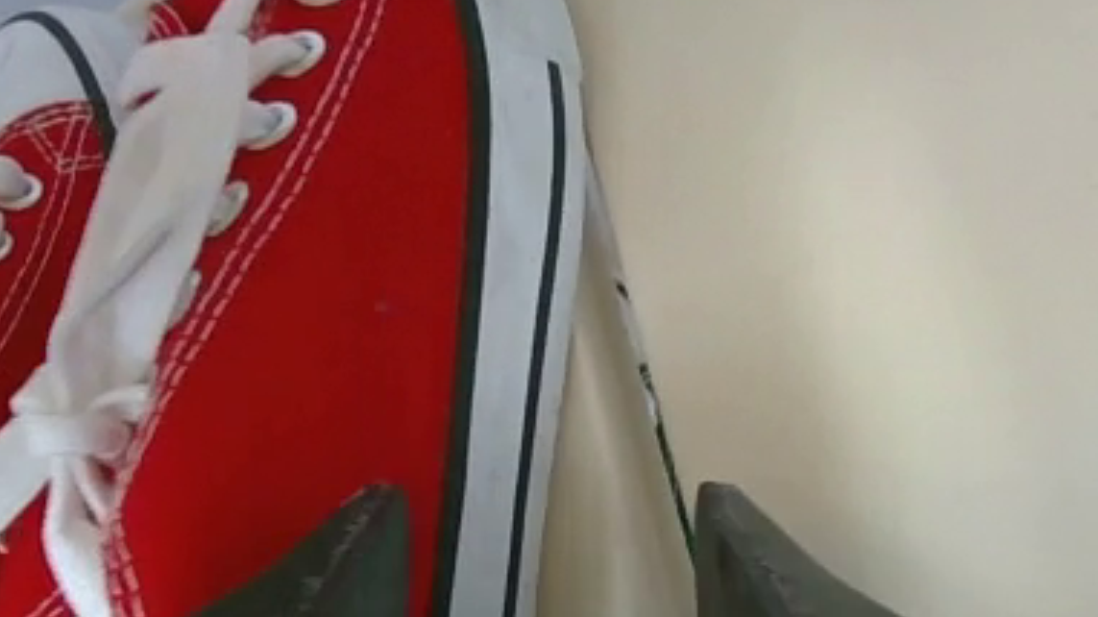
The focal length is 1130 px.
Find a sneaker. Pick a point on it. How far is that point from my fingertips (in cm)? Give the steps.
Where the fingertips would meet: at (546, 516), depth ≈ 14.9 cm
Sneaker: at (315, 304), depth ≈ 15.1 cm
Forward = object depth − fingertip depth = 15.1 − 14.9 = 0.2 cm
Right of the fingertips ≈ -3.1 cm
Down from the fingertips ≈ -2.8 cm
Distance = √(forward² + right² + down²) = √(0.2² + (-3.1)² + (-2.8)²) = 4.2 cm
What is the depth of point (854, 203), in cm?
16.4
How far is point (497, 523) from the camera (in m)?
0.151
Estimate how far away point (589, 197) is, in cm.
19.0
